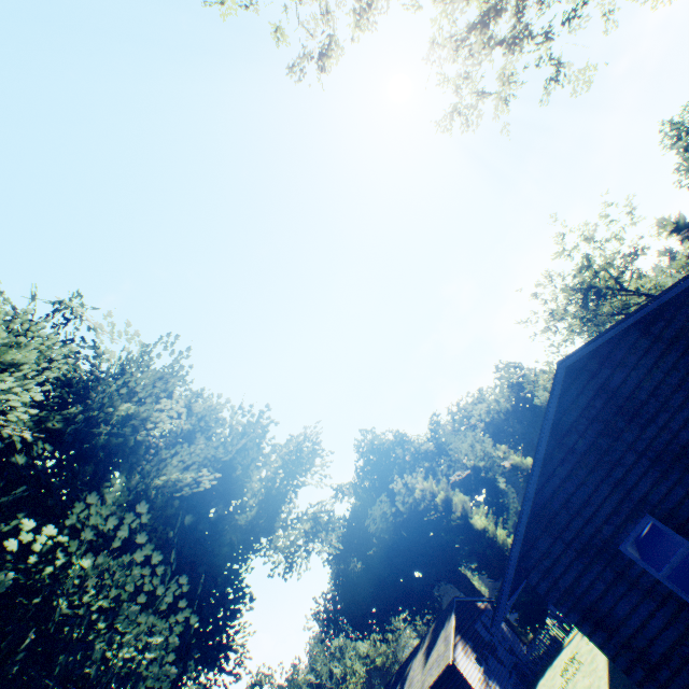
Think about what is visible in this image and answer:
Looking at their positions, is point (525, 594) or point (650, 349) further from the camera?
point (525, 594)

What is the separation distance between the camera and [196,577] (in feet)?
77.3

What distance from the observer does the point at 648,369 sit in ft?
27.5

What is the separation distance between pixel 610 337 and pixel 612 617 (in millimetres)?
6379

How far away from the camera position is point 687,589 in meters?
11.2

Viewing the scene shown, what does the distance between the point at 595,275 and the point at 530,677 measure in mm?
40074

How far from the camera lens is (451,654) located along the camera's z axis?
22.9 metres

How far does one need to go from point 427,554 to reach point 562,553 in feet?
110

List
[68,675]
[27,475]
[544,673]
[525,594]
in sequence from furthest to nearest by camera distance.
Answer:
[525,594] → [544,673] → [27,475] → [68,675]

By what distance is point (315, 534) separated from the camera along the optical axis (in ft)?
97.1

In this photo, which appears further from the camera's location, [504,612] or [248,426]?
[248,426]

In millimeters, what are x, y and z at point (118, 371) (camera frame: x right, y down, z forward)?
(-14352, 1747, 21922)

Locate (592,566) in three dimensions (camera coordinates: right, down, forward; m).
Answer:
(5.83, 5.22, 8.09)

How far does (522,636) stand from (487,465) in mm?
17614

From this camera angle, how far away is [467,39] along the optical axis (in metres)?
14.2

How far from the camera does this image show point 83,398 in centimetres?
2247

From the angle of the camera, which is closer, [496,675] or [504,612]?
[504,612]

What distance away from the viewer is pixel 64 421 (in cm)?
2008

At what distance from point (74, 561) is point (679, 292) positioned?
20618 mm

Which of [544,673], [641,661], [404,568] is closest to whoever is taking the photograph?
[641,661]

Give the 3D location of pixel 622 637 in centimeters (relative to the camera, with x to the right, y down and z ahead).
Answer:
(608, 641, 753)

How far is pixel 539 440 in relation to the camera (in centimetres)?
881

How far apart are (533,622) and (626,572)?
28106 millimetres
